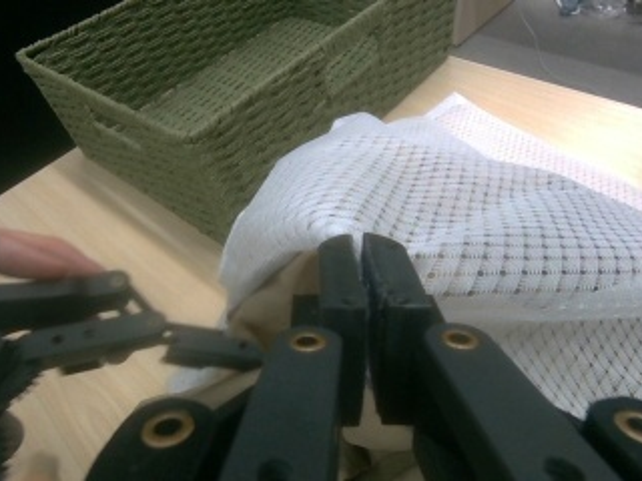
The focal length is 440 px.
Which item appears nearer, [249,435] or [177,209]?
[249,435]

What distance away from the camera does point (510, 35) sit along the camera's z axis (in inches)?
70.53

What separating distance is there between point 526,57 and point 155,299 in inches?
70.56

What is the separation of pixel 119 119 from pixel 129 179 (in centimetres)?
9.8

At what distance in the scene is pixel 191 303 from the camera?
0.344 metres

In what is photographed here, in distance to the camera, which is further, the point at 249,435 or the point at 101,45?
the point at 101,45

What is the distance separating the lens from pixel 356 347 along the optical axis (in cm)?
7.9

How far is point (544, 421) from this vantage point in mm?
53

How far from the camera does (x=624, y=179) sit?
1.251ft

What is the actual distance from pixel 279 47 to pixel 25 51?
29.5 centimetres

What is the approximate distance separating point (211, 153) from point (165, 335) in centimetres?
16.5

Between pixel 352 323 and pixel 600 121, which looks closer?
pixel 352 323

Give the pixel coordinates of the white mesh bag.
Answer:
[514, 231]

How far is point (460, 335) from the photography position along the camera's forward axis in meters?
0.072

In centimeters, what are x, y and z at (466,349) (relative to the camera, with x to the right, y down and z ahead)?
(2.3, 1.7, 6.8)

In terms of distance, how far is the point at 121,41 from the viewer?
1.532ft

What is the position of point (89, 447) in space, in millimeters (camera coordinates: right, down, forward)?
(-153, 137, 284)

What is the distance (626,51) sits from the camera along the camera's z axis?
5.423 ft

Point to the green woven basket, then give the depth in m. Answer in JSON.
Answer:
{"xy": [223, 91], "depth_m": 0.526}
